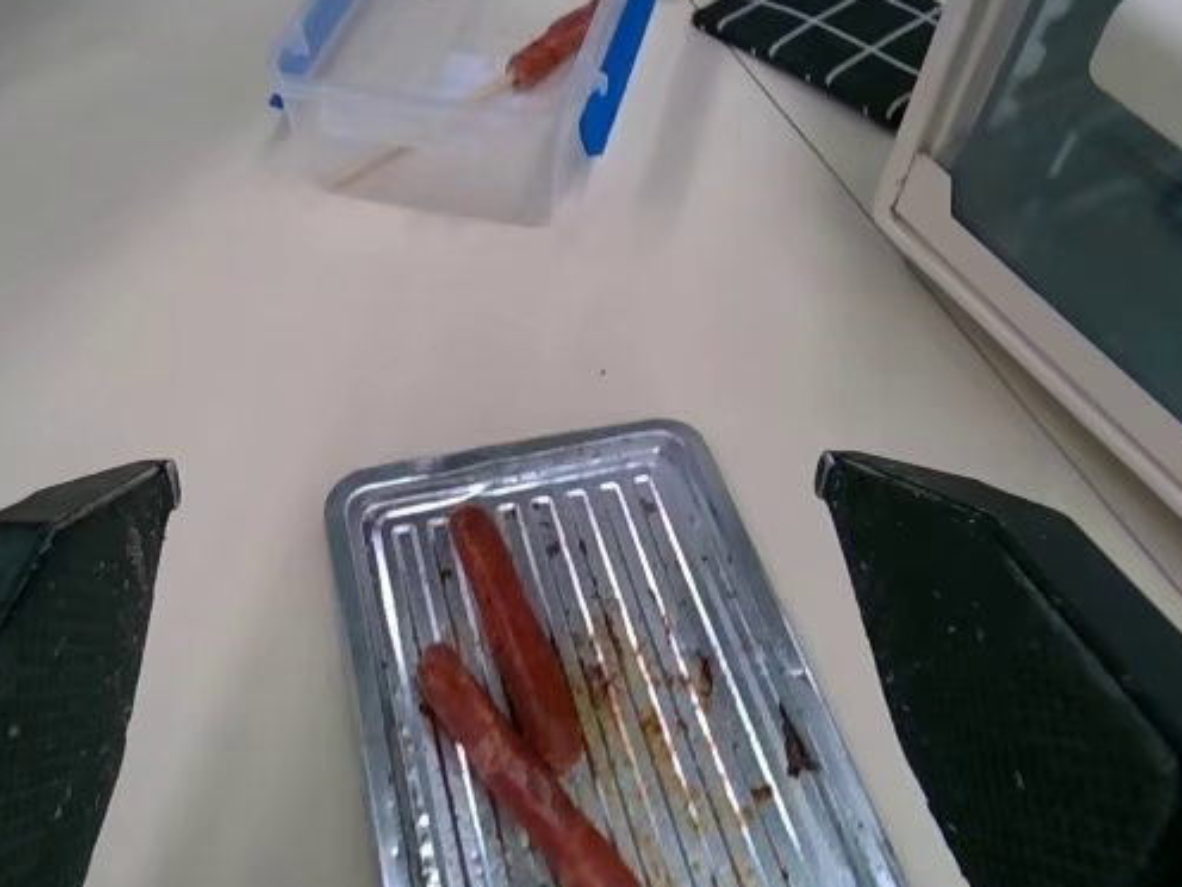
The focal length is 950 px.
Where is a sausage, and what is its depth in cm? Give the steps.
Position in the image: (525, 788)
Opposite edges: (502, 805), (547, 769)
Apparent size = √((547 - 502)² + (805 - 769)²) = 58 px
Actual size ≈ 1.6 cm
Distance = focal length × actual size / apparent size = 950 × 1.6 / 58 = 26.2 cm
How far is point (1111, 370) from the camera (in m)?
0.293
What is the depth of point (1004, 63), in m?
0.315
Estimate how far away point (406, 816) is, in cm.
27.3
